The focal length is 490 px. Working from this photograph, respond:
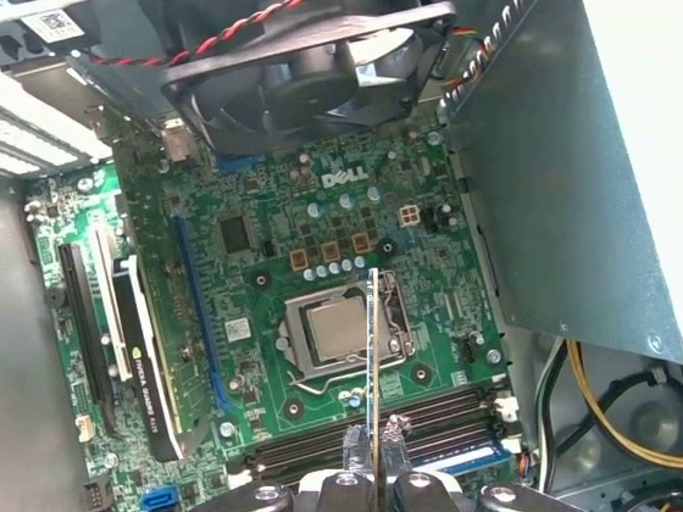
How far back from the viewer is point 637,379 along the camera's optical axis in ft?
0.948

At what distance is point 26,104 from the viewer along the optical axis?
19.6 centimetres

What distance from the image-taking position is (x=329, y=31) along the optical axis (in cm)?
14.1

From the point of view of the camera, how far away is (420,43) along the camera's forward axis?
0.178 m

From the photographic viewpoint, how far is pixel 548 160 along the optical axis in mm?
192

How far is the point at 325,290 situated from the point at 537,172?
129 millimetres

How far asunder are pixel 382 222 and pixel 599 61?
15.3cm

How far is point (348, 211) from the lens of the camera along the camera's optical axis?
0.282 metres

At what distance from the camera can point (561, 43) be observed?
0.533 ft

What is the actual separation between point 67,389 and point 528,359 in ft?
0.887

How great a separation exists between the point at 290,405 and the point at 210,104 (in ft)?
0.559

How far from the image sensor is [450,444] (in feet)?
0.874

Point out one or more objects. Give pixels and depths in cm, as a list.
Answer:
- green motherboard (320, 220): 28.2 cm
- processor (334, 328): 27.3 cm

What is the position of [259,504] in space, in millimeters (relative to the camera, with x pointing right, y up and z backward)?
(-17, -50, -96)

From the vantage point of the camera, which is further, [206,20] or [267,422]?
[267,422]

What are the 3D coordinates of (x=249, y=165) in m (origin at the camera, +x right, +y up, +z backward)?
(-0.054, 0.053, -0.282)

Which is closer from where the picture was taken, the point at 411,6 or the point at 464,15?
the point at 411,6

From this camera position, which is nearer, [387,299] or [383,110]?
[383,110]
